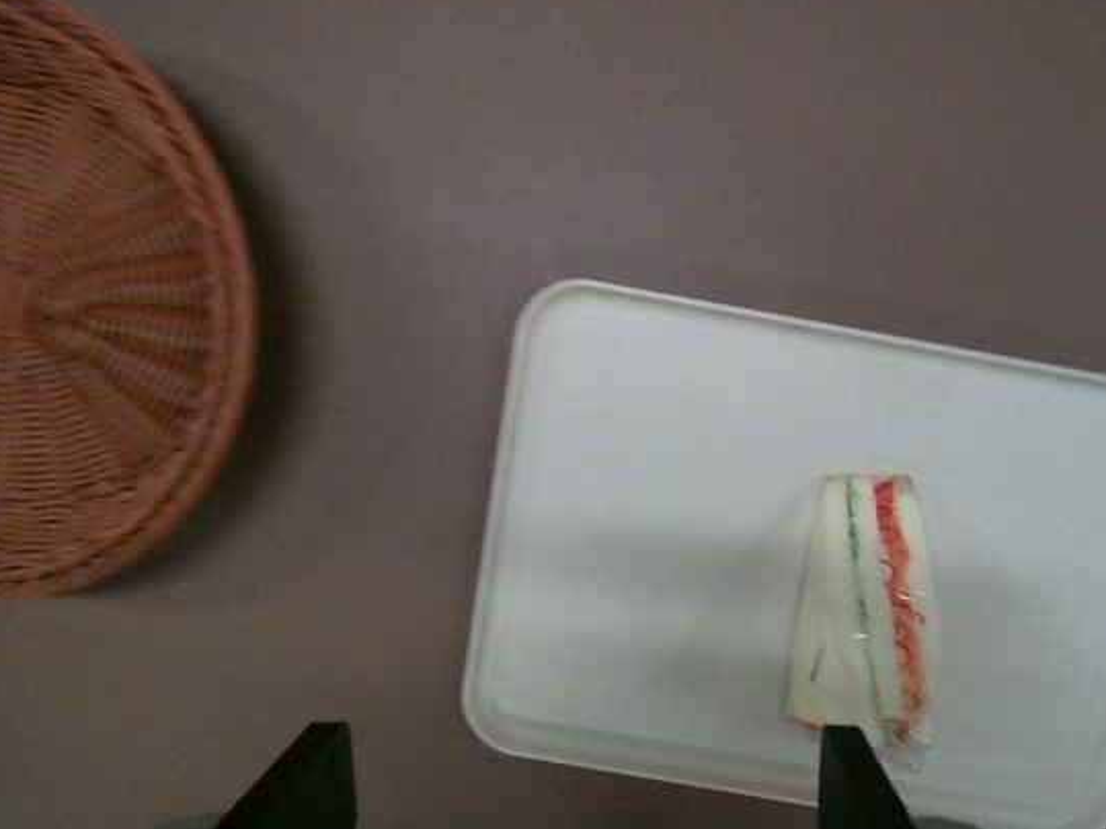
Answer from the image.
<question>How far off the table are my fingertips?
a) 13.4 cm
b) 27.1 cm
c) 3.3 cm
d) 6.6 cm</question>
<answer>b</answer>
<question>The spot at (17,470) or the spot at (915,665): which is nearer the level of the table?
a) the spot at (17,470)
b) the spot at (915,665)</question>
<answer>a</answer>
